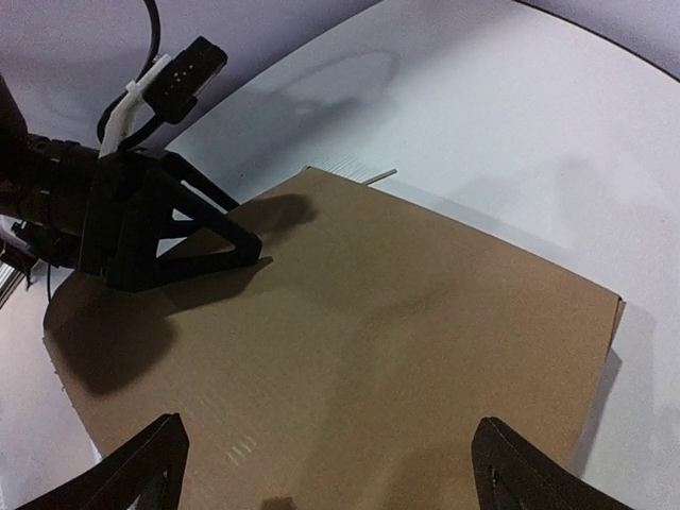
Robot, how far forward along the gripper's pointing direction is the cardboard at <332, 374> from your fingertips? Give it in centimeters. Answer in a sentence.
In the gripper's forward direction, the gap from the tips to the cardboard at <332, 374> measures 6.3 centimeters.
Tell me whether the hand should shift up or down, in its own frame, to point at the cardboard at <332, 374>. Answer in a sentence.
In gripper coordinates, pointing straight at the cardboard at <332, 374> requires the gripper to move down.
